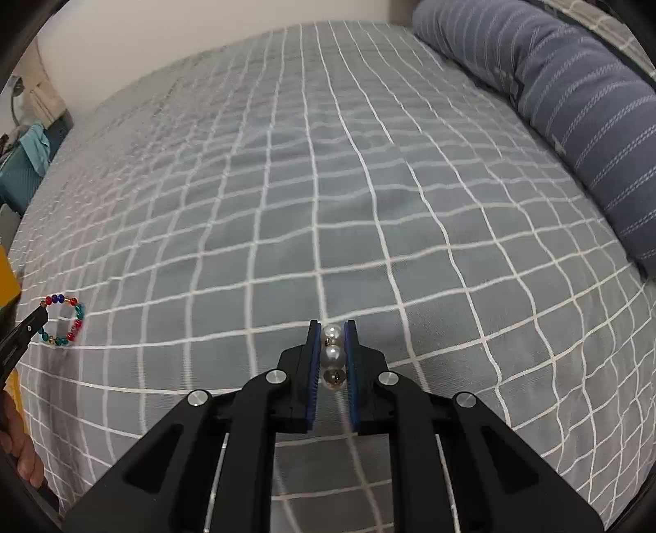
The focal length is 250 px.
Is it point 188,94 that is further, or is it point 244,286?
point 188,94

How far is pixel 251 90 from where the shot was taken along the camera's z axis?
0.387 m

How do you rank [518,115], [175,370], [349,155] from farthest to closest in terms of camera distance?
[518,115]
[349,155]
[175,370]

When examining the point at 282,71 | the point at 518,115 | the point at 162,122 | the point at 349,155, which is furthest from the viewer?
the point at 282,71

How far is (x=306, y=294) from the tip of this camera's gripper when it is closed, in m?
0.045

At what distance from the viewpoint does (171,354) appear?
145mm

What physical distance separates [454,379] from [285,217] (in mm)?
173

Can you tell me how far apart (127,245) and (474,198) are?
360mm

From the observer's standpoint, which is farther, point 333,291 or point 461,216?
point 461,216

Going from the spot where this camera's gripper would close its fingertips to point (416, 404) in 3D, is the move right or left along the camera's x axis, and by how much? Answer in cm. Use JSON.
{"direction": "right", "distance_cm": 2.1}

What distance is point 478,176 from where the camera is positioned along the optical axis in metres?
0.223

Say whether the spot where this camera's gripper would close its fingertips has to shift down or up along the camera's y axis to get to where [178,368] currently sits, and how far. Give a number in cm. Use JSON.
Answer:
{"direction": "down", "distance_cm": 3.3}

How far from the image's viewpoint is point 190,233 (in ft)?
0.675

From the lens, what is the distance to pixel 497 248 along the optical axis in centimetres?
17.3

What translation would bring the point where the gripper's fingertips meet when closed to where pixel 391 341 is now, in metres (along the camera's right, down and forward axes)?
(0.032, 0.008, 0.015)

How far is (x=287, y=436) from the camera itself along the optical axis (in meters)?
0.121

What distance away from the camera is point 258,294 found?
0.166m

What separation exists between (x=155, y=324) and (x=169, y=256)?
0.214 feet

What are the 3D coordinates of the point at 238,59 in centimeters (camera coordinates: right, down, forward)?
(-26.9, -57.6, 48.5)

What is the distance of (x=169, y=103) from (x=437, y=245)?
0.670m

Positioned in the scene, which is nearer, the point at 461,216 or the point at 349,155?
the point at 461,216

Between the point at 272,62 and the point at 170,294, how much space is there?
0.603m

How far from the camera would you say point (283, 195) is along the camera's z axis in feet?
0.724

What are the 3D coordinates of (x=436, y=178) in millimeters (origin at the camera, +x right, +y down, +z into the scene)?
(99, -86, 223)

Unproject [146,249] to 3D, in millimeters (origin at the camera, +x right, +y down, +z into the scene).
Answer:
(-188, -18, 201)

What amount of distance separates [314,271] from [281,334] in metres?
0.049

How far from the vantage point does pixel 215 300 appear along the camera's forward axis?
0.166m
